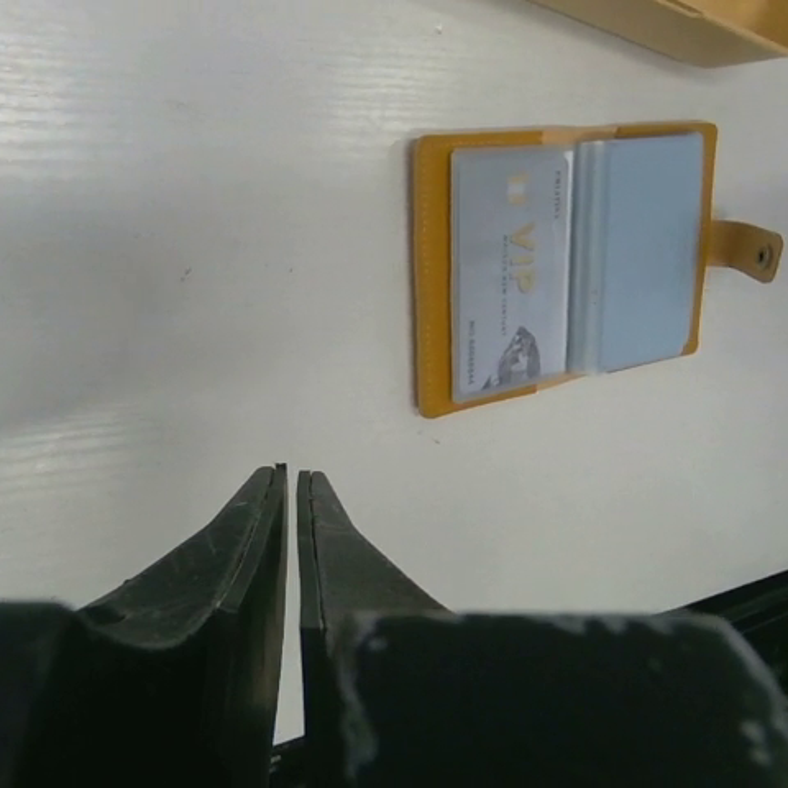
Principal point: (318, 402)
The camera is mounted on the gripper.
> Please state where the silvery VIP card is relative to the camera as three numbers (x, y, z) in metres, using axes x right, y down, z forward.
[0.071, -0.075, 0.264]
